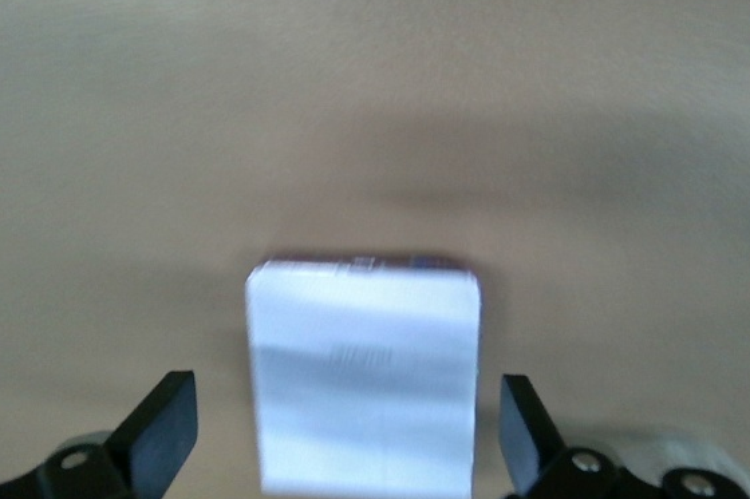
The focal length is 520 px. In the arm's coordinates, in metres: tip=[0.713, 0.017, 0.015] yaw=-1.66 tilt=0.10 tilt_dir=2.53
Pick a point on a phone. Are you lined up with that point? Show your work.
Phone: pixel (364, 343)
Where the gripper would land: (356, 373)
Gap right in the image ~ 0.003 m
Gap up in the image ~ 0.010 m
Image right, in the arm's axes = (cos(yaw), sin(yaw)) = (cos(-1.66), sin(-1.66)) = (-0.089, -0.996)
Image up, in the arm's axes = (-sin(yaw), cos(yaw)) = (0.996, -0.089)
Move = gap right * image right + gap up * image up = 0.003 * (-0.089, -0.996) + 0.010 * (0.996, -0.089) = (0.010, -0.004) m
Goal = tip + move = (0.713, 0.017) + (0.010, -0.004) = (0.723, 0.013) m
Length of the move = sqrt(0.010**2 + (-0.004)**2) = 0.011 m
Lined up (within 0.02 m)? 0.011 < 0.02, so yes
